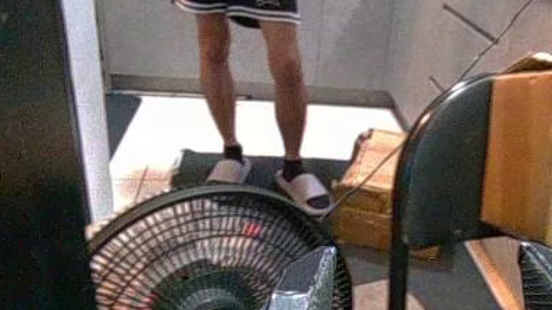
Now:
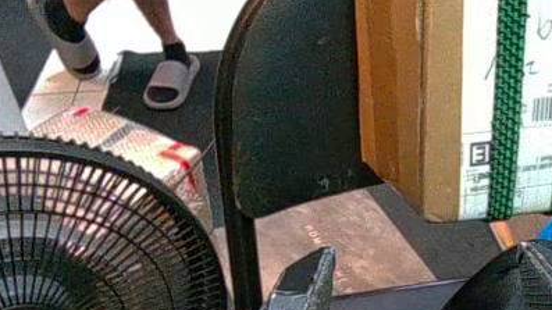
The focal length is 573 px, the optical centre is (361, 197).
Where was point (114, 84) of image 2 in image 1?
[176, 175]
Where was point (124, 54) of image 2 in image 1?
[184, 152]
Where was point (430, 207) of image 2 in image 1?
[551, 238]
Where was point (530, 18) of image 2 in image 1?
out of view
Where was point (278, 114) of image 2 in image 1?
[435, 184]
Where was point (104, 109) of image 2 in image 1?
hidden
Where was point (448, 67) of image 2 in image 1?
out of view
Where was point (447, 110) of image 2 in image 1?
out of view
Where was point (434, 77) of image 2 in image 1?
out of view
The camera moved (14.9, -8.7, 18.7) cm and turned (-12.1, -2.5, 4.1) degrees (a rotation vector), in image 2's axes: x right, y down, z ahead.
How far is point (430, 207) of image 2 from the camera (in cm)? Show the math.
Same point in image 1: (551, 238)
Lens distortion: small
Corrected for the turn = (551, 238) rotated by (12.1, 2.5, -4.1) degrees = (579, 101)
Parallax in x = 579 - 430 = 149 px
Pixels from centre = 579 - 361 = 218 px
Depth = (focal length · move right - pixels from centre · move ahead) / parallax = (573 · 14.9 - 218 · 18.7) / 149 = (8537.7 - 4076.6) / 149 = 4461.1 / 149 = 29.9 cm
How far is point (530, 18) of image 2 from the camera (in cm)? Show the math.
Same point in image 1: out of view, so can't triangulate
Estimated depth ≈ 27.5 cm
